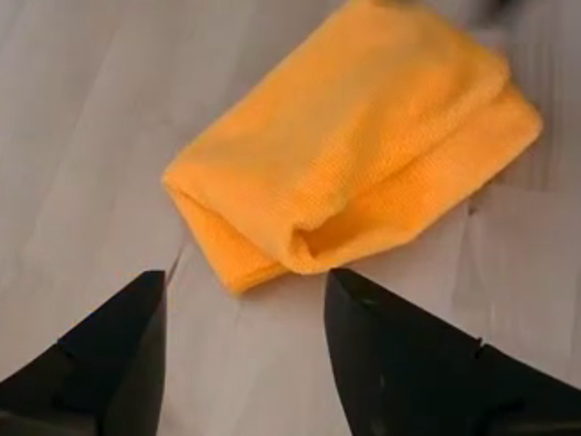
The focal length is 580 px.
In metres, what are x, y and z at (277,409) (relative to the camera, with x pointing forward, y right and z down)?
(0.275, -0.007, 0.089)

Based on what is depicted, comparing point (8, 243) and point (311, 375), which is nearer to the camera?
point (311, 375)

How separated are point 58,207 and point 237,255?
128 mm

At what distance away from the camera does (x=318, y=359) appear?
0.280 meters

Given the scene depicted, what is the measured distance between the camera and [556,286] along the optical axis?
27.6 cm

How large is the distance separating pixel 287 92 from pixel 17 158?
0.188 meters

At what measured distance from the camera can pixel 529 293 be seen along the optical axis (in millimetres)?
276

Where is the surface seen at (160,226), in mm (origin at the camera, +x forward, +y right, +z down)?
(321, -73, 5)

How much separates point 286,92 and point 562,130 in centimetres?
13.2

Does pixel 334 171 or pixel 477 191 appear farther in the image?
pixel 477 191

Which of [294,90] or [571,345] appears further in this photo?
[294,90]

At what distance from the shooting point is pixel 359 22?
0.310 metres

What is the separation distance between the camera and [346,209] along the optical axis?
279mm

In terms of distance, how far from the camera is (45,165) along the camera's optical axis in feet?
1.155

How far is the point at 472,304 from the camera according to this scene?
278mm

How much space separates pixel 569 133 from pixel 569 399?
10.25 inches

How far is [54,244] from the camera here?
32.9 cm
